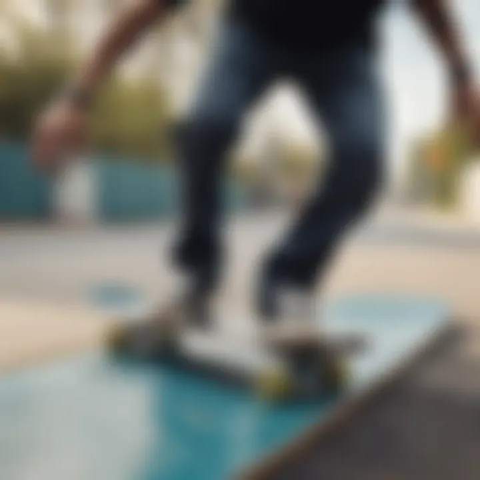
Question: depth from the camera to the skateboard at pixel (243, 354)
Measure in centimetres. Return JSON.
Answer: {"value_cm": 263}

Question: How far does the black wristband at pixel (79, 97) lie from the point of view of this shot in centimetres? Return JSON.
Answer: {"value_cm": 258}

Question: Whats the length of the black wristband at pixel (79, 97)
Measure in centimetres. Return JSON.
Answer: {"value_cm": 8}

